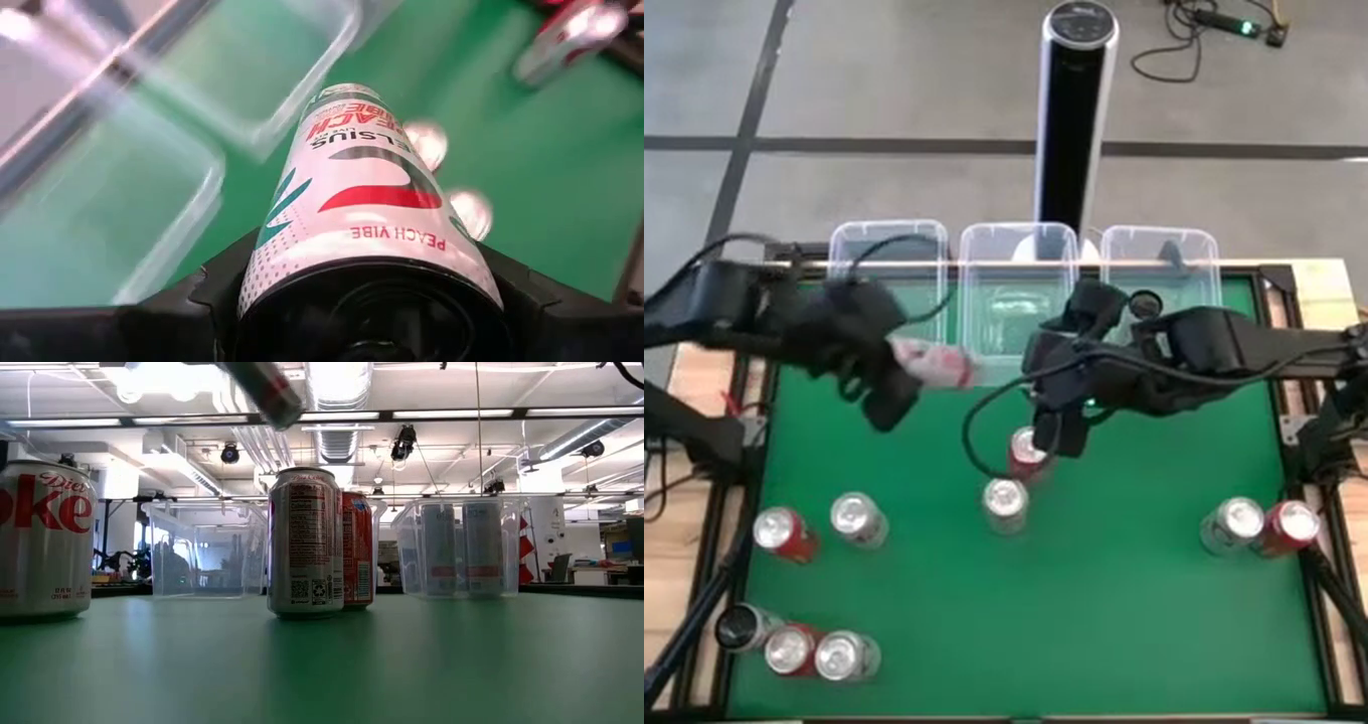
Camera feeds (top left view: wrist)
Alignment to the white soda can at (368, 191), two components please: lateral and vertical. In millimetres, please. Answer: right 0 / up 28
